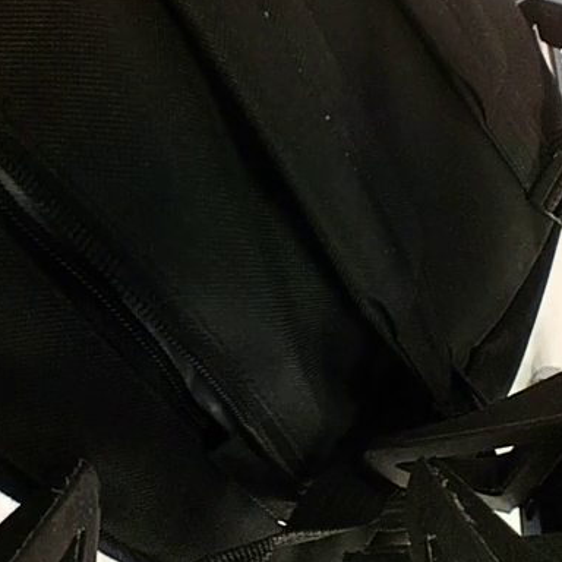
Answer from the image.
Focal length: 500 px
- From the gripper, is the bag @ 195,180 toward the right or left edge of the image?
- left
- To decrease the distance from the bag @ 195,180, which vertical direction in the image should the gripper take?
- up
